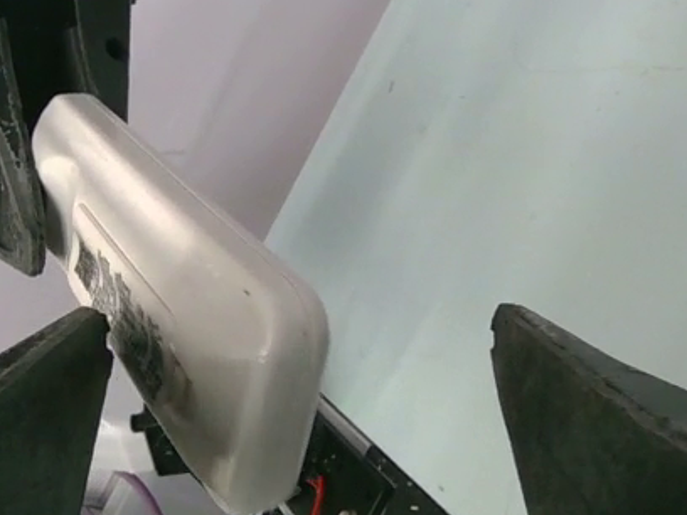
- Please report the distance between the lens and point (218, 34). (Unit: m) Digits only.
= 0.771
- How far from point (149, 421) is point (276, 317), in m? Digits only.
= 0.395
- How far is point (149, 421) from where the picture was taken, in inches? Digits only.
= 18.8
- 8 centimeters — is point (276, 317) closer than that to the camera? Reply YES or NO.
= NO
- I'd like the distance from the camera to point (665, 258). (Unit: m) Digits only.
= 0.409
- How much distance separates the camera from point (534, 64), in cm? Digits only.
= 56.0
